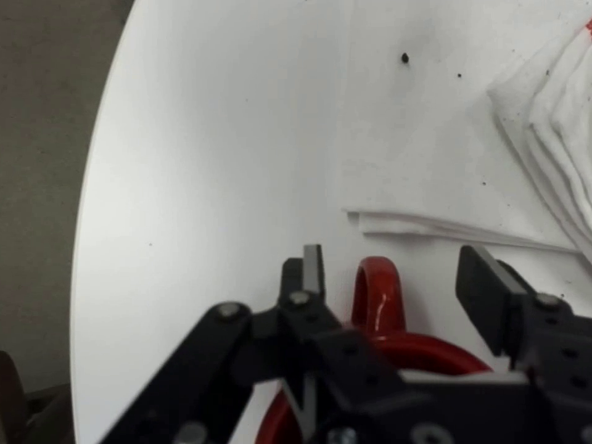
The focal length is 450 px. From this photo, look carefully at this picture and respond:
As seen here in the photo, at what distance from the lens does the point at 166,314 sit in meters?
0.220

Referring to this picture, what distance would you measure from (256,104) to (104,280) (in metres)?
0.115

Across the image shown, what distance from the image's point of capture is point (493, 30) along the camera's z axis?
21.9cm

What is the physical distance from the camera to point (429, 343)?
0.460ft

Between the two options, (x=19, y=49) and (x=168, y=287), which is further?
(x=19, y=49)

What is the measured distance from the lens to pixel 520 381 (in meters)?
0.099

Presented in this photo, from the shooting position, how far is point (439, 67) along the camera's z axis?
0.214 m

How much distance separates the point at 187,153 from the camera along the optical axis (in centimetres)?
22.8

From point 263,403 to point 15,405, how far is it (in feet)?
1.515

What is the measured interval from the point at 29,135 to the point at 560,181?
1064 mm

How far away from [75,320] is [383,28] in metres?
0.203

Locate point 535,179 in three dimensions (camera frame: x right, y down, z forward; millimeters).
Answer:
(106, -19, 198)

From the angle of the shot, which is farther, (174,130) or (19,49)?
(19,49)

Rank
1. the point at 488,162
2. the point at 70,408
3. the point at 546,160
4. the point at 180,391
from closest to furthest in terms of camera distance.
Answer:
the point at 180,391 < the point at 546,160 < the point at 488,162 < the point at 70,408

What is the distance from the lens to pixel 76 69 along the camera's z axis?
99.5 centimetres

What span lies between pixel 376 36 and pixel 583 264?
5.94 inches

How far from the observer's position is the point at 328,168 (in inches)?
8.91

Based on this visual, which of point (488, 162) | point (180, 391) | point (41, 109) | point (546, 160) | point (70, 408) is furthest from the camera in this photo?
point (41, 109)

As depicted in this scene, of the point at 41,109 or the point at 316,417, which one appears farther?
the point at 41,109

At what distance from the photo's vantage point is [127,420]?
84 millimetres

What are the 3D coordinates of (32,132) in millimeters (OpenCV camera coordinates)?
(-563, -191, 985)

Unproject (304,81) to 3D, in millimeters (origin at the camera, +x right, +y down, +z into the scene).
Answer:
(5, -72, 231)

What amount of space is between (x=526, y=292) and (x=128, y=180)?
18.3 centimetres
